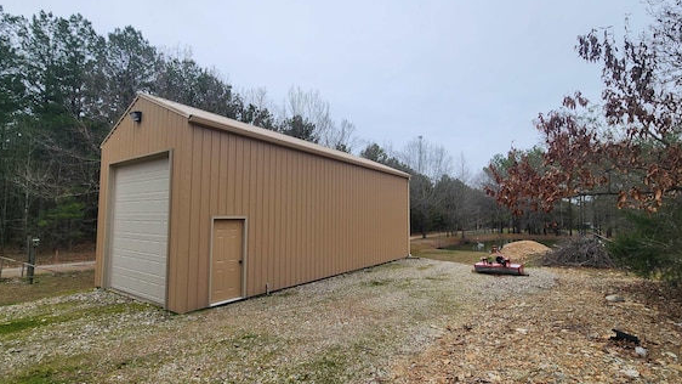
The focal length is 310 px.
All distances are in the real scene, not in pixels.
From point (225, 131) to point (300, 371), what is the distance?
4.52 metres

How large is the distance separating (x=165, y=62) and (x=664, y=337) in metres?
19.3

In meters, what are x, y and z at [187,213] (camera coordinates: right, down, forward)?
(-2.64, 0.37, 5.48)

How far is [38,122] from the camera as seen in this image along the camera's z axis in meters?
14.5

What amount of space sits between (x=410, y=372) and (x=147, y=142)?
6.25m

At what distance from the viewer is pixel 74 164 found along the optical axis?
13255 millimetres

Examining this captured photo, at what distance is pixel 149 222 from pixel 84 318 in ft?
6.03

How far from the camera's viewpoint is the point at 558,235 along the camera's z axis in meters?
26.7

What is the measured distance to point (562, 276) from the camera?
26.1 ft

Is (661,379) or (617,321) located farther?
(617,321)

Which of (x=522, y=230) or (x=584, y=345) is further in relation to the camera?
(x=522, y=230)

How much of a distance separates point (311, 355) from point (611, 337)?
3673mm

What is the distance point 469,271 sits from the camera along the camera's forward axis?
8.91 meters

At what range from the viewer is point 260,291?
657 centimetres

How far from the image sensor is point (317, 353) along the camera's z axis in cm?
367

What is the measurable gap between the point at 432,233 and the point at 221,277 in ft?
83.7

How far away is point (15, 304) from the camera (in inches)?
268

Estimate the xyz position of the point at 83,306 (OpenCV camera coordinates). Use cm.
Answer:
(-484, 216, 603)

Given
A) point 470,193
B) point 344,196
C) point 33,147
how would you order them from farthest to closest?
point 470,193, point 33,147, point 344,196

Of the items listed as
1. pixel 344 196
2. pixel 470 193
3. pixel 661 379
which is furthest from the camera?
pixel 470 193

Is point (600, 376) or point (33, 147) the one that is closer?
point (600, 376)

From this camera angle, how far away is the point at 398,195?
39.4 feet

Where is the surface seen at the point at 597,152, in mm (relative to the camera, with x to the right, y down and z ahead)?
(3137, -481, 3670)
